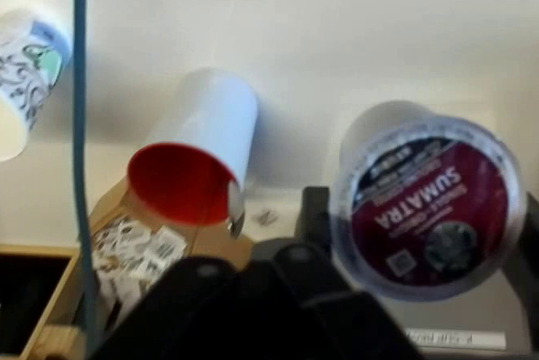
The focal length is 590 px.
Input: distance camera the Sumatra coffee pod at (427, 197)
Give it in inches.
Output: approximately 6.1 in
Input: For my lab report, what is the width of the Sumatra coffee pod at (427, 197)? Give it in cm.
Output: approximately 4.8 cm
